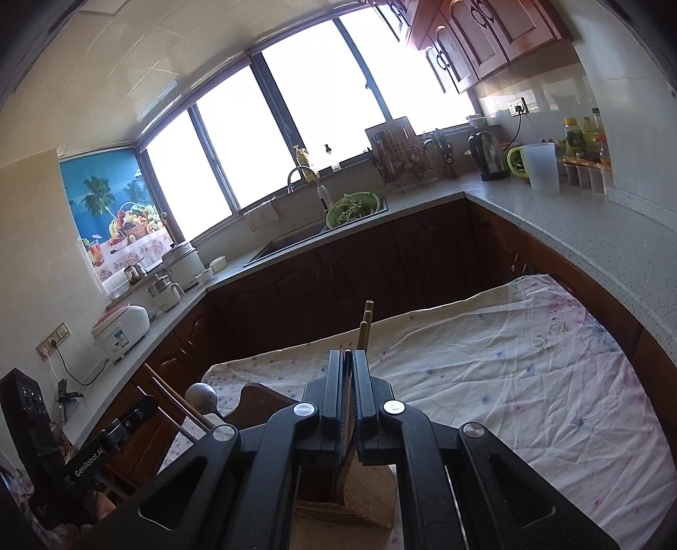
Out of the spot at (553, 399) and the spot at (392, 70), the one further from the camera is the spot at (392, 70).
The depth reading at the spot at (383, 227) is 109 cm.
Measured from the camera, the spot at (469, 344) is 36 cm away.
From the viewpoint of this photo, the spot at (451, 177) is 126 cm away.
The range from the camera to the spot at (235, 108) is 151 cm.
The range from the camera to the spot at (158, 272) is 148 cm.
